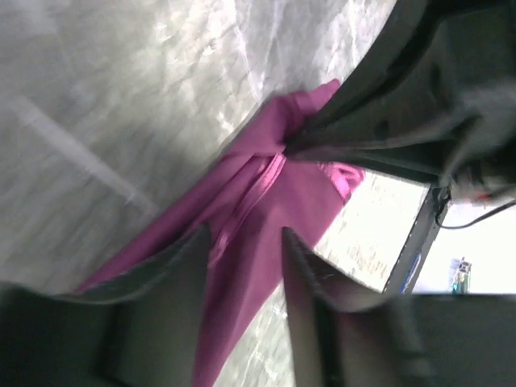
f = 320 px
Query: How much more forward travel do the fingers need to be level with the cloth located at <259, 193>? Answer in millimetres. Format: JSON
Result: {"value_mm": 29}
